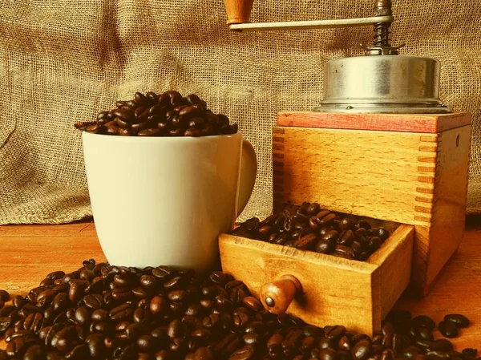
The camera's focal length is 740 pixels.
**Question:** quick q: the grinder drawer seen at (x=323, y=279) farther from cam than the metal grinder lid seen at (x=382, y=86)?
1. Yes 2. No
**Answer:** 2

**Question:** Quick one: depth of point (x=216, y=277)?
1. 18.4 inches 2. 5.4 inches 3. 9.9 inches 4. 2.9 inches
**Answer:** 1

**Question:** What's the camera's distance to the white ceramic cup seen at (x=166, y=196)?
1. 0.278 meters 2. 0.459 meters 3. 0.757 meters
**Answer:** 2

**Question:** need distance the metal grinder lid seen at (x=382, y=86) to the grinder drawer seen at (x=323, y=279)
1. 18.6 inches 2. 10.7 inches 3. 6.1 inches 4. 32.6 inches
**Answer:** 3

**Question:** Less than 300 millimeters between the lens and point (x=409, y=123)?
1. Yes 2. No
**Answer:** 2

